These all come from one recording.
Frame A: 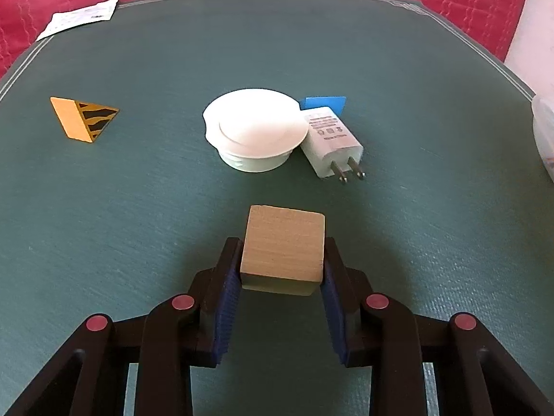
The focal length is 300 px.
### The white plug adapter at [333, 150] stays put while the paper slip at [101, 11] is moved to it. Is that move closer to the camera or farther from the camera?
closer

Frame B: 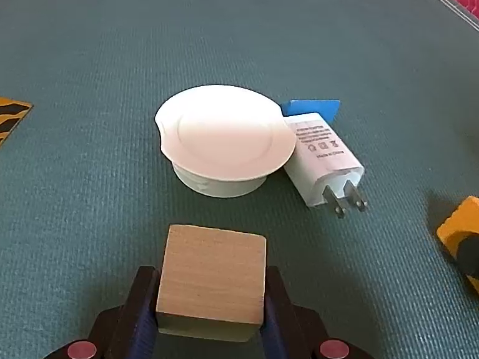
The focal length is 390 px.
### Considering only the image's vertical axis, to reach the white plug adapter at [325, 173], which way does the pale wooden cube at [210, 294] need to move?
up

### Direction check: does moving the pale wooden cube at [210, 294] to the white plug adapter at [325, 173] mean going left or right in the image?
right

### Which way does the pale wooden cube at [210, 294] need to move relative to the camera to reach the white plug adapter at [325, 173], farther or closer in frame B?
farther

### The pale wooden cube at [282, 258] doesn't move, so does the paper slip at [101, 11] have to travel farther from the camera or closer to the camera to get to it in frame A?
closer

